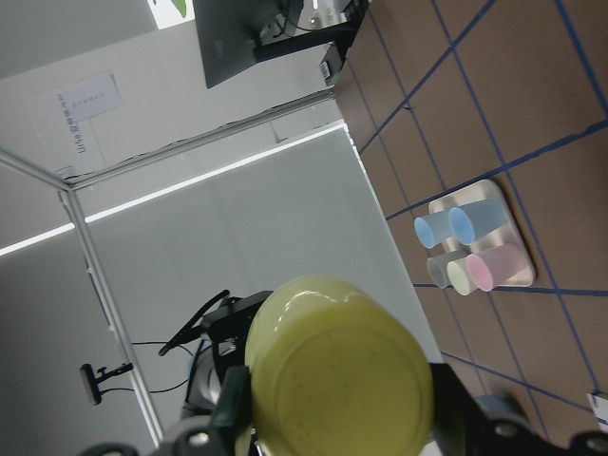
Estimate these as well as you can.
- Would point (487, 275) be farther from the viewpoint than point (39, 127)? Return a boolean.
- false
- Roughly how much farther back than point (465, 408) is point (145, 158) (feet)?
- 4.3 feet farther.
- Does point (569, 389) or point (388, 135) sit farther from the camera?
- The farther one is point (388, 135).
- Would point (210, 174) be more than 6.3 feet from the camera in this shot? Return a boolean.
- true
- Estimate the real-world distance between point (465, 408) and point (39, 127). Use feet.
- Close to 9.4 feet.
